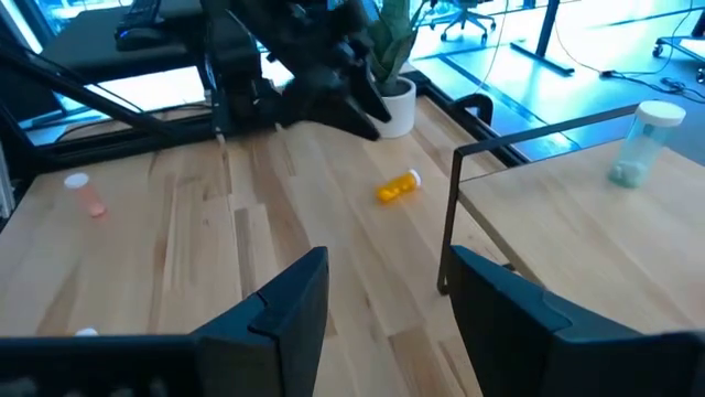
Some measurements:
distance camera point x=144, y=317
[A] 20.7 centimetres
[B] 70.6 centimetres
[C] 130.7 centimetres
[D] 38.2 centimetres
[D]
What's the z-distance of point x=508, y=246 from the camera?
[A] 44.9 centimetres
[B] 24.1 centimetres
[B]
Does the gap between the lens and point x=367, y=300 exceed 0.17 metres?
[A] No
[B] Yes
[B]
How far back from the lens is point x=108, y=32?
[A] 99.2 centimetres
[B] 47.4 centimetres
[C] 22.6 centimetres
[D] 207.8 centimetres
[A]
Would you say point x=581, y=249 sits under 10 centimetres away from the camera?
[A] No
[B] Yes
[A]
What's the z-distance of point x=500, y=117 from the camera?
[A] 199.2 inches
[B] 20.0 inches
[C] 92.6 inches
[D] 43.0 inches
[C]
